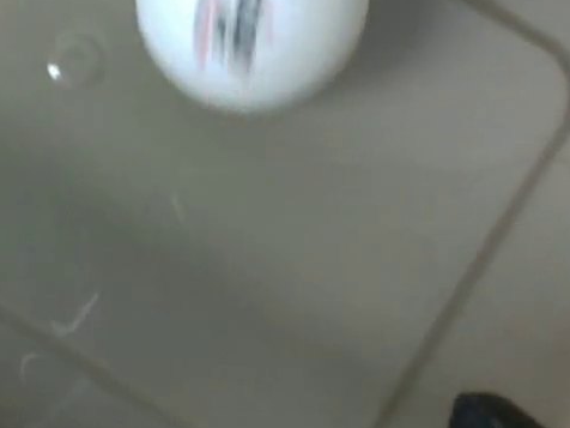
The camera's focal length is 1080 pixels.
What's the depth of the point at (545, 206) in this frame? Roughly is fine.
216 millimeters

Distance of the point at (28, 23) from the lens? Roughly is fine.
206 millimeters

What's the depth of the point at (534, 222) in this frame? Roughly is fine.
216 millimeters

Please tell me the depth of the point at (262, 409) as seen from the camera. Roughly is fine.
212 millimeters

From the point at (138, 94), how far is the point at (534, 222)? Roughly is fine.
80 millimeters

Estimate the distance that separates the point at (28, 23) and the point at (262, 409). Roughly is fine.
88 millimeters

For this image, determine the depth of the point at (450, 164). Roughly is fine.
214 millimeters

